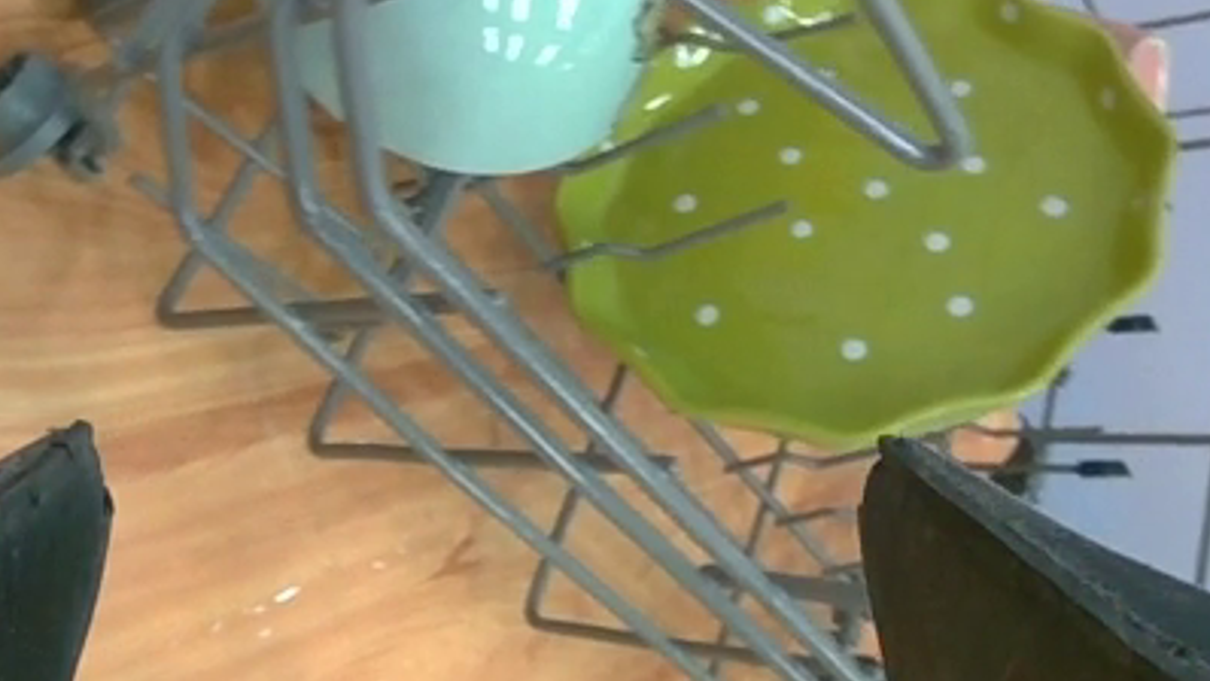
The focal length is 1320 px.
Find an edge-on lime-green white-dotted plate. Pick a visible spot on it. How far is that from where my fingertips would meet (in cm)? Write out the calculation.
Where the fingertips would meet: at (482, 457), depth ≈ 14.9 cm
Edge-on lime-green white-dotted plate: at (877, 314), depth ≈ 40.2 cm
Forward = object depth - fingertip depth = 40.2 - 14.9 = 25.3 cm
Right of the fingertips ≈ 11.8 cm
Down from the fingertips ≈ -1.4 cm
Total distance = √(forward² + right² + down²) = √(25.3² + 11.8² + (-1.4)²) = 28.0 cm
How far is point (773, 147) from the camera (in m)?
0.437
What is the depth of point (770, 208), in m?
0.424
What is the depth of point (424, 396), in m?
0.449
